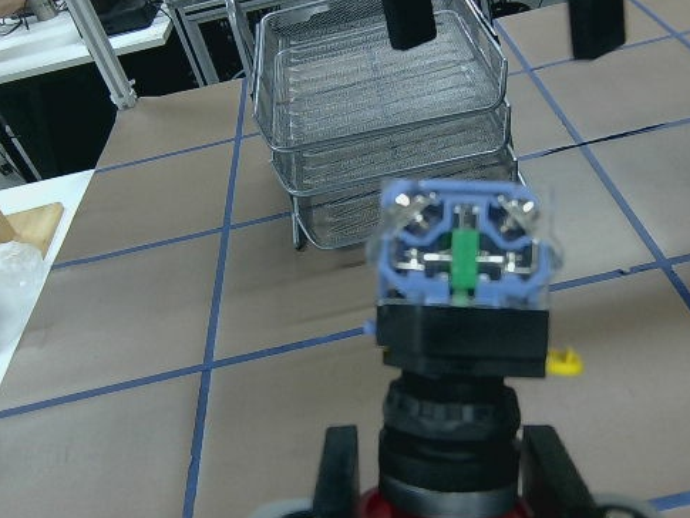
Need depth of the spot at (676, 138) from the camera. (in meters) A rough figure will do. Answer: 0.80
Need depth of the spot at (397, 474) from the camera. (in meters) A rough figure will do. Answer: 0.13
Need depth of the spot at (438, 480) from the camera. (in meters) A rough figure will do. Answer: 0.13
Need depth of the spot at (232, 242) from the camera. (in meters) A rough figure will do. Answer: 0.85
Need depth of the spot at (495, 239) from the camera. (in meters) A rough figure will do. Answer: 0.12
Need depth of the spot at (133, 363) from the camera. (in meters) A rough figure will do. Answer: 0.72
